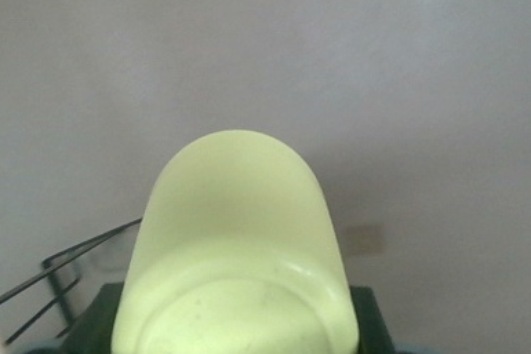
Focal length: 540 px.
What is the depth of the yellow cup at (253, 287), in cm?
13.0
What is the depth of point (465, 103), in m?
0.392
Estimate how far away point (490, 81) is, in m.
0.389
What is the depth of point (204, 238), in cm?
12.8
